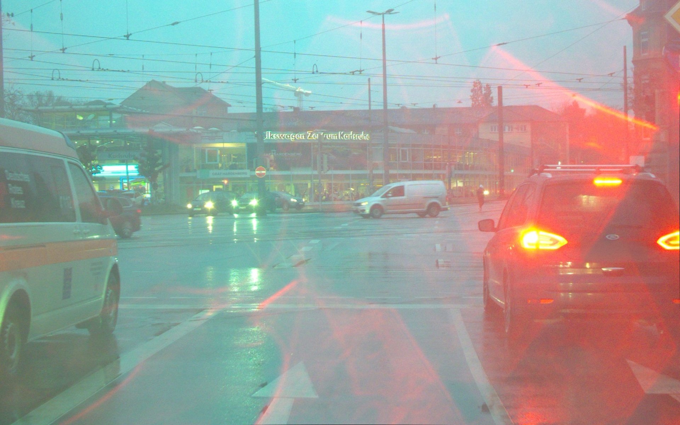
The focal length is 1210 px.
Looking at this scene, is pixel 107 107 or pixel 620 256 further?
pixel 107 107

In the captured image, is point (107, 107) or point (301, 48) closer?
point (107, 107)

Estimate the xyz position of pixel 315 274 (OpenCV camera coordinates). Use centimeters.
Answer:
(-127, 368, 6762)

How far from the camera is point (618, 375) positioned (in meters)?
11.6

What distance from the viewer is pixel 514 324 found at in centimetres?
1178

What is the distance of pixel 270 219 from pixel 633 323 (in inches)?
2208

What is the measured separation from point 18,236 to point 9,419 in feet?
4.88

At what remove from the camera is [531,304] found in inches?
463

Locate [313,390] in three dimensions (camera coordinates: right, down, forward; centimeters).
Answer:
(-19, 139, 936)

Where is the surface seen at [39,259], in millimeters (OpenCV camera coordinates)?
(-2135, 364, 8696)

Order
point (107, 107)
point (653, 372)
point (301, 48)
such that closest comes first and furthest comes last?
point (653, 372) → point (107, 107) → point (301, 48)

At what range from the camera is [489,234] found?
11833 mm

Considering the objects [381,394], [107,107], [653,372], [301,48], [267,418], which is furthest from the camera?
[301,48]

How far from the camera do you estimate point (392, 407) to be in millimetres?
8584

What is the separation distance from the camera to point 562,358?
12263 millimetres

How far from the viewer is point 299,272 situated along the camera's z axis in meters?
67.5

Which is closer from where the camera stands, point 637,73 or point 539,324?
point 539,324

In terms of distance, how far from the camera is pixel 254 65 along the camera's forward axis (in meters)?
67.2

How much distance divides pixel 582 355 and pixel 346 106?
55986 millimetres

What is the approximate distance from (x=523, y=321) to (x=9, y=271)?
5.09 meters

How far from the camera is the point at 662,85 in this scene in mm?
19802

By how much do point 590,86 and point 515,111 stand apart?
1292 mm

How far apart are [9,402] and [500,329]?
17.0 ft
